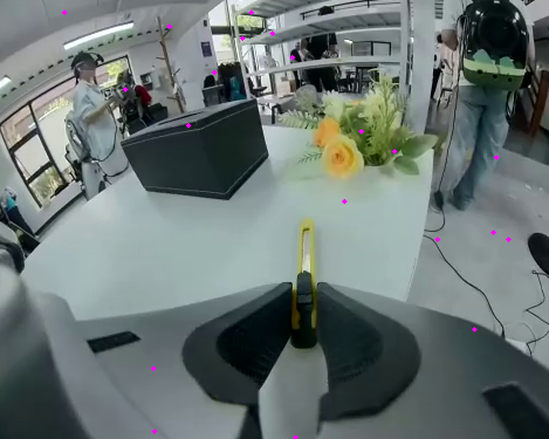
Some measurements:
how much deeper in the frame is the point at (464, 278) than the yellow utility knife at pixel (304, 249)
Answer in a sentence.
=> The camera's distance to the point at (464, 278) is greater than its distance to the yellow utility knife at pixel (304, 249) by 49.0 centimeters.
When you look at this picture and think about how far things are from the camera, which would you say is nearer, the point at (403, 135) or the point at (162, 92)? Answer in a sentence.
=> In this photo, of the point at (403, 135) and the point at (162, 92), the one closer to the camera is the point at (403, 135).
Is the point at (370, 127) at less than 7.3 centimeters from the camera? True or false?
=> False.
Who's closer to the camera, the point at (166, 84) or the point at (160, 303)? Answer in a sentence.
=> Of the point at (166, 84) and the point at (160, 303), the shallower in depth is the point at (160, 303).
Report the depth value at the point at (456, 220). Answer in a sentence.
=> Seen from the camera, the point at (456, 220) lies at a depth of 87.1 centimeters.
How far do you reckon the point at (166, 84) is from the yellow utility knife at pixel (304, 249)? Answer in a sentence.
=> Measured in 3D, the distance from the point at (166, 84) to the yellow utility knife at pixel (304, 249) is 546.2 centimeters.
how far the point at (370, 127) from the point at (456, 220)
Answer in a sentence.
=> The straight-line distance between the point at (370, 127) and the point at (456, 220) is 137.8 centimeters.
